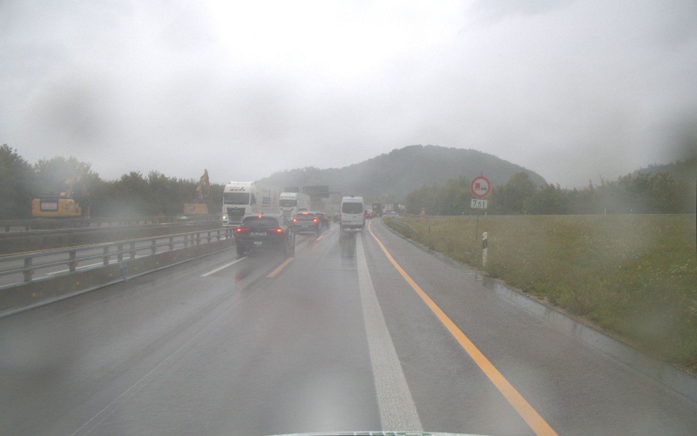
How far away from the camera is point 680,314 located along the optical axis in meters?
8.97

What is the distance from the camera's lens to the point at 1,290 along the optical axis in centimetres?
812

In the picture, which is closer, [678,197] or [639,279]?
[639,279]

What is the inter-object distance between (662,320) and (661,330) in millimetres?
415

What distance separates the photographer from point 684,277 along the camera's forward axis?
1475cm

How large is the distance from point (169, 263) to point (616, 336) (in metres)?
12.5

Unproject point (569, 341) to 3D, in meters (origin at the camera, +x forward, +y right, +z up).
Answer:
(7.34, 2.69, -1.51)

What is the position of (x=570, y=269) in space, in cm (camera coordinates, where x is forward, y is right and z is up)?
(1849, 682, -164)

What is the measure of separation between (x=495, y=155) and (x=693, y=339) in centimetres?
1375

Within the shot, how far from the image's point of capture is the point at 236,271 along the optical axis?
62.6 feet

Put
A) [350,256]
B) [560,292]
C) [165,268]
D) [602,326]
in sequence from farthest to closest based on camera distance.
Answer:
1. [350,256]
2. [165,268]
3. [560,292]
4. [602,326]

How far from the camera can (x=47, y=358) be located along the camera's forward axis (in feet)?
28.9

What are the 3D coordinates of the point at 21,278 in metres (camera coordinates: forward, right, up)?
(9.27, -5.25, -0.96)

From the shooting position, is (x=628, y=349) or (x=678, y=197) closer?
(x=628, y=349)

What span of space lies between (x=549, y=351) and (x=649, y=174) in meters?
77.4

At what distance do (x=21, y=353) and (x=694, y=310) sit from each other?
992cm

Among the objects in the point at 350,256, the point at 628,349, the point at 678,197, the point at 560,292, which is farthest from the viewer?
the point at 678,197

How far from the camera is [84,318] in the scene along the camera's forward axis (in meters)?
10.7

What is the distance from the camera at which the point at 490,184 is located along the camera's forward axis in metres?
20.4

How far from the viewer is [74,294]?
10.7 metres

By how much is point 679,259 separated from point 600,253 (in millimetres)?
3379

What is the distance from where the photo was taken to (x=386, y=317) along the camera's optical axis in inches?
351

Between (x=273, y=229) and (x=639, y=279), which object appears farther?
(x=273, y=229)
